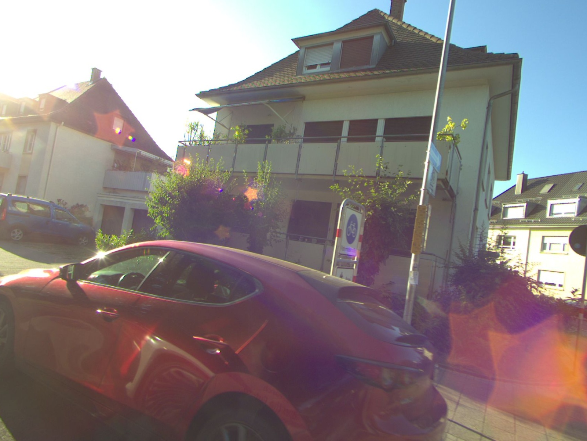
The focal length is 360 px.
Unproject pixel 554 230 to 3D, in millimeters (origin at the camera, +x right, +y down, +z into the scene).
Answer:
(24248, 927, 34250)

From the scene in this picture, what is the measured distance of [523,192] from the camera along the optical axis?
42.1 metres

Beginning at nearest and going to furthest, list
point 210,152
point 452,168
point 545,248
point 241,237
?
1. point 452,168
2. point 241,237
3. point 210,152
4. point 545,248

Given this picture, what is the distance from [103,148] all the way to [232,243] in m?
19.7

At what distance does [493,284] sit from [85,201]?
26170 millimetres

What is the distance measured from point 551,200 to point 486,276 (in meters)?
35.5

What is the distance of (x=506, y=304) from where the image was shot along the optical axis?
647cm

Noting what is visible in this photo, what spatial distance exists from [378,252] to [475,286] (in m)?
2.08

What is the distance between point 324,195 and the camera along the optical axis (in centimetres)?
1239

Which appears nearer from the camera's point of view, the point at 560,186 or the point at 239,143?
the point at 239,143

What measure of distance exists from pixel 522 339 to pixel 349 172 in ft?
17.3

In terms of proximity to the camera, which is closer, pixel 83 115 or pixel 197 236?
pixel 197 236

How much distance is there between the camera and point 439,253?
10.3m

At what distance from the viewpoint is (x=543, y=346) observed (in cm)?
746

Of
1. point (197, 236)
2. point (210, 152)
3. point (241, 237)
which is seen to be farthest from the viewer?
point (210, 152)

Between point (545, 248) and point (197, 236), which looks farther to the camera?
point (545, 248)

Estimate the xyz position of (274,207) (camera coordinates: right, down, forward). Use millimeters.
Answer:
(-536, -357, 10089)

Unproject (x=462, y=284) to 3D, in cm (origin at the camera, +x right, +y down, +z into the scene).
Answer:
(347, 126, 752)

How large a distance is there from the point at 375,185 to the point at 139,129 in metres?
25.8

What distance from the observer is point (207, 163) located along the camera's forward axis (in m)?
12.3

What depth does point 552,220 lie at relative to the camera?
34.5 m

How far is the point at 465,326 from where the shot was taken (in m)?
6.79

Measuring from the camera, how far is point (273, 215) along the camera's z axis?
9656mm
